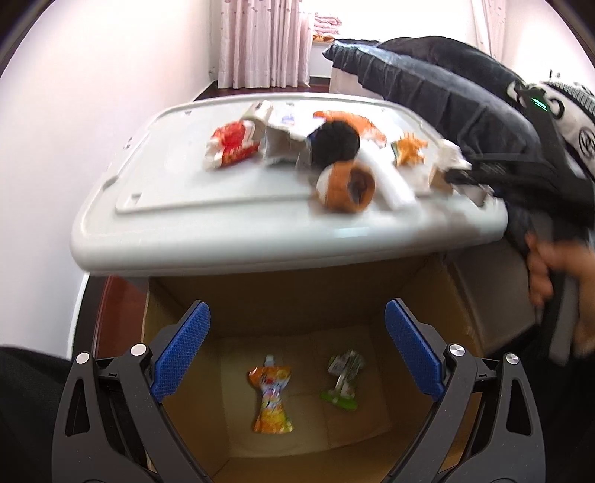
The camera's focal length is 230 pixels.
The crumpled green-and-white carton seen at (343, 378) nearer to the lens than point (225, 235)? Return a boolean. false
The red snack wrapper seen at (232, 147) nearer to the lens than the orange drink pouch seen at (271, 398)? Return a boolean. true
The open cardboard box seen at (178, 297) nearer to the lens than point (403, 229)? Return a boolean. false
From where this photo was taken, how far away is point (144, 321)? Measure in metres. Roughly 0.18 metres.
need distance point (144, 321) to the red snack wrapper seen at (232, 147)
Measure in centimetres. They're about 23 centimetres apart.
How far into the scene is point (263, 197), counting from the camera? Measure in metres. 0.23 metres or so.
